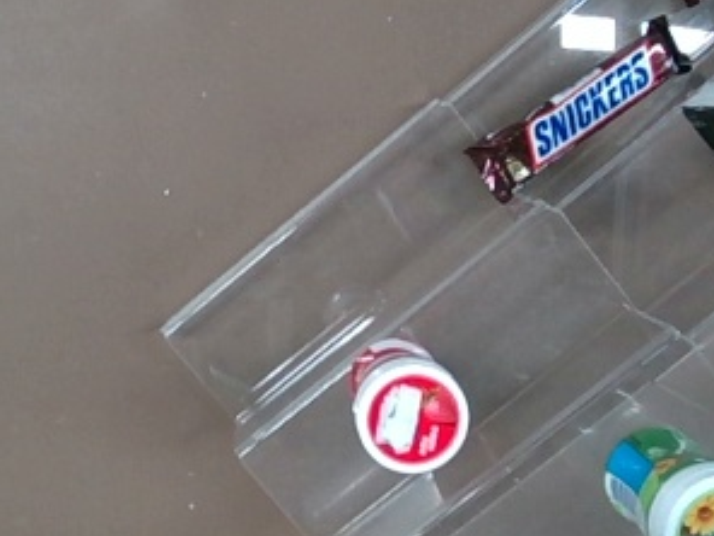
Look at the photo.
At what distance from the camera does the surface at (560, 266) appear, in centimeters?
~61.3 cm

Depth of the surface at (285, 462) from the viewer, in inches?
~23.1 in

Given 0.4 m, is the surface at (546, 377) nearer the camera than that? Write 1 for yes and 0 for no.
0

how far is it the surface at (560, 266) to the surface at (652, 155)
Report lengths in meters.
~0.086 m

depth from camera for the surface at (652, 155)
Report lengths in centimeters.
~60.6 cm

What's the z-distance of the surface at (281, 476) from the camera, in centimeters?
~58.7 cm

